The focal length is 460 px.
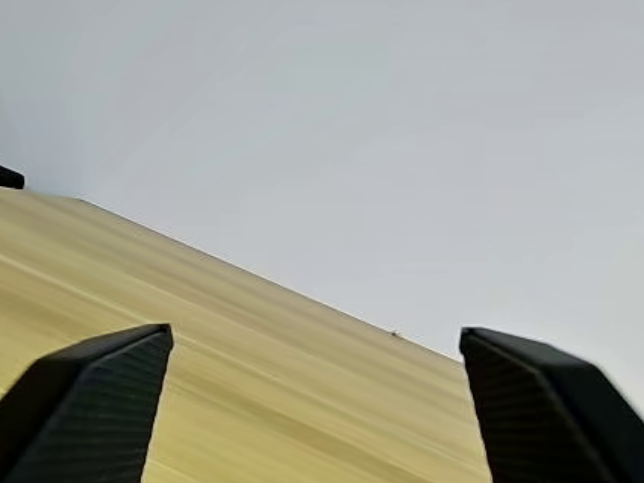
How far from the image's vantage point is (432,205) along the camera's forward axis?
0.674 m

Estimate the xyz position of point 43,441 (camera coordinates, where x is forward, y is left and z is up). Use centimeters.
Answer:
(5.5, 3.6, -2.5)

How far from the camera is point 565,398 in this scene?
0.063m

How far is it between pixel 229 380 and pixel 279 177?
40.7 centimetres

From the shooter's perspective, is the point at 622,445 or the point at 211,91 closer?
the point at 622,445

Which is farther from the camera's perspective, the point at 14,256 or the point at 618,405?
the point at 14,256

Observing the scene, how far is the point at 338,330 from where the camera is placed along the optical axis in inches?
24.06

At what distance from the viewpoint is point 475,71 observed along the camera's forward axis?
64.6 centimetres

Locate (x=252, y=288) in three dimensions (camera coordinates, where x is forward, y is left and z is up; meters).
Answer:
(0.647, 0.100, -0.068)

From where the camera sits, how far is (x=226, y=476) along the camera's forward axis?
0.243 metres

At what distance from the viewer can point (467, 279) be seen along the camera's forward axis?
0.675 m

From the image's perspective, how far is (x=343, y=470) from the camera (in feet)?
0.986

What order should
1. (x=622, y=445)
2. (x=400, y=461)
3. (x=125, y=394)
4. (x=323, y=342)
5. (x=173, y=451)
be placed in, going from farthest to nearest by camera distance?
(x=323, y=342)
(x=400, y=461)
(x=173, y=451)
(x=125, y=394)
(x=622, y=445)

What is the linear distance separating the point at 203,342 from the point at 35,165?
55.6 cm

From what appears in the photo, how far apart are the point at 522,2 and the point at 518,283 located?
0.361 meters

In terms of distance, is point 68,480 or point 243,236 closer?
point 68,480

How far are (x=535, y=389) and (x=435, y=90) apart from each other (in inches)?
25.33

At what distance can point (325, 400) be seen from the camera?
0.392 m

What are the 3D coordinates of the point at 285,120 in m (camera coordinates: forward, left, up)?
(0.698, 0.055, 0.177)

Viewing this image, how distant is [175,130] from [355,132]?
0.915 feet

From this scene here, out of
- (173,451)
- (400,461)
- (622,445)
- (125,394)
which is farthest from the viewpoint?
(400,461)

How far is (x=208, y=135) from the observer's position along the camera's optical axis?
717 mm

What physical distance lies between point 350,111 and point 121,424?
2.123 feet
